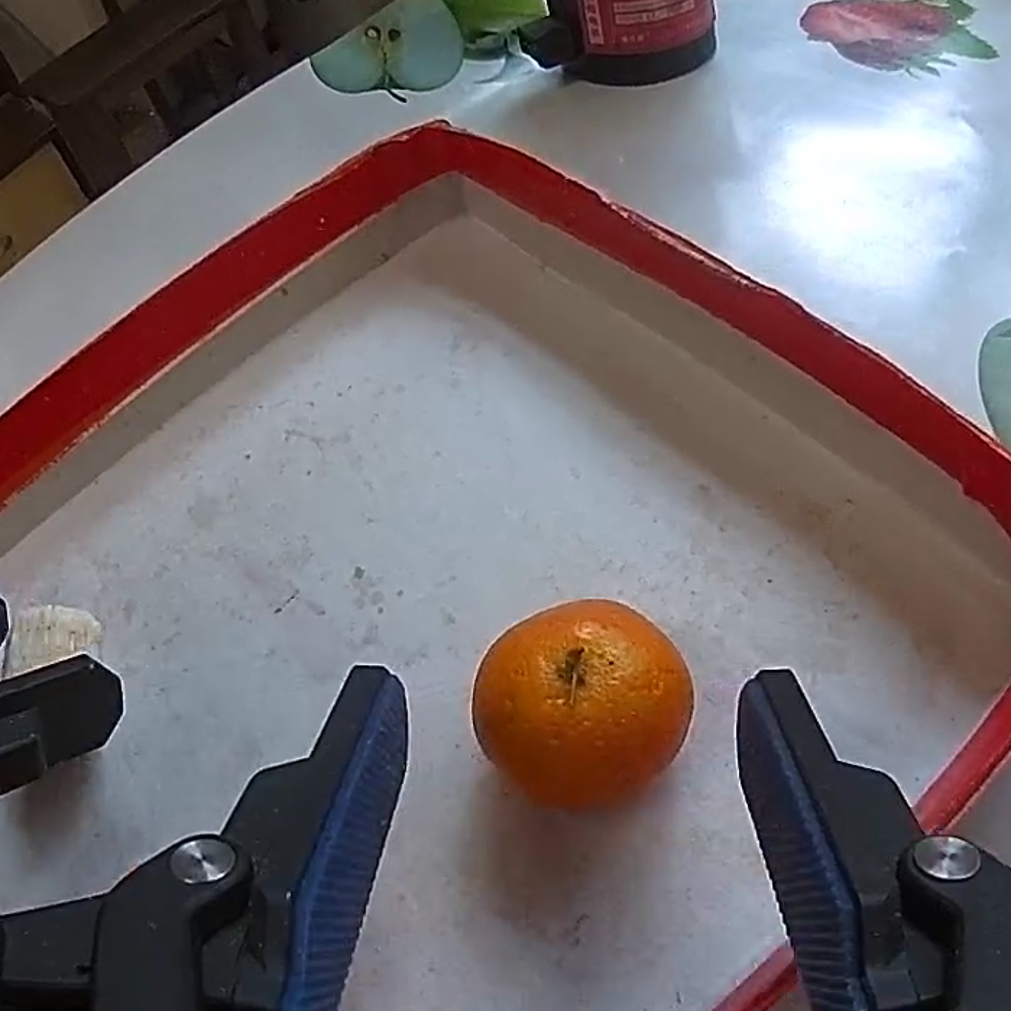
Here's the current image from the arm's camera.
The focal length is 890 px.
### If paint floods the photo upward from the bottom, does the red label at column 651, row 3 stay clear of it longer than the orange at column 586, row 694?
Yes.

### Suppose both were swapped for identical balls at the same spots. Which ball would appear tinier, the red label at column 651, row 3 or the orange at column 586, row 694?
The red label.

